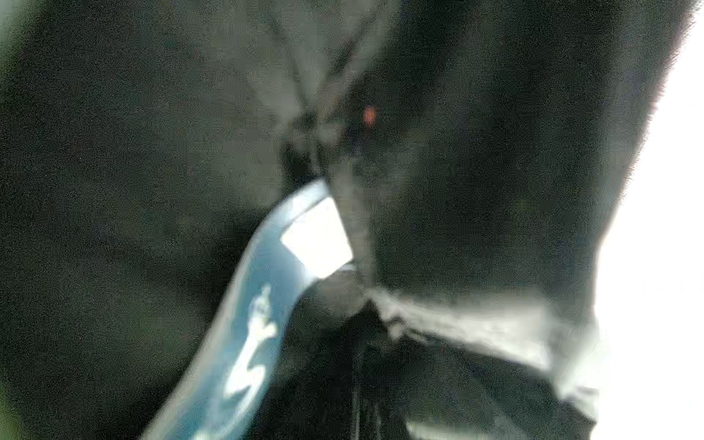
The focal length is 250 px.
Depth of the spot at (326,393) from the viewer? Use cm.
6.6

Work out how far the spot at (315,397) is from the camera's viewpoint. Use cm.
6.6

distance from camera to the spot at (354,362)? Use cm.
8.9

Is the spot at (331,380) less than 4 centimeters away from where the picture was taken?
nope

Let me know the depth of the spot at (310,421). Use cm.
6.1

